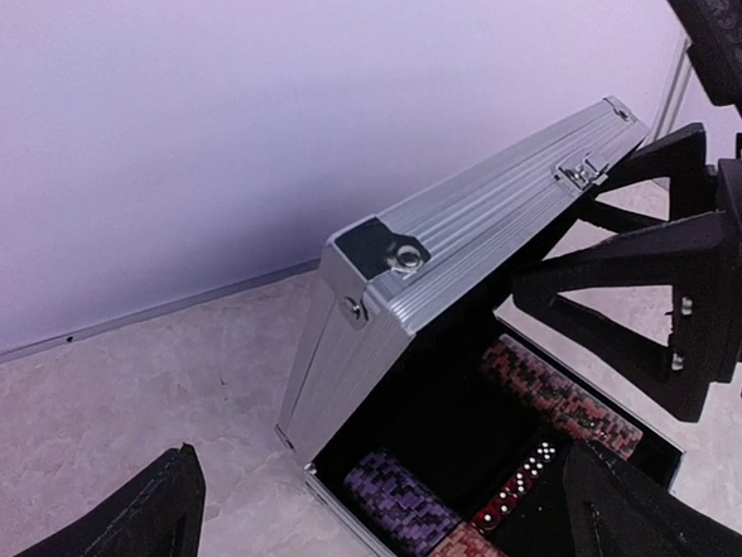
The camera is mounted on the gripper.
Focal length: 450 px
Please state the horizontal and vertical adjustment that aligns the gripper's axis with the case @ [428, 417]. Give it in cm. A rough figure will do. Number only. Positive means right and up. [4, -16]
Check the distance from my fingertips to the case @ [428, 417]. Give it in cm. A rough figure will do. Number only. 23
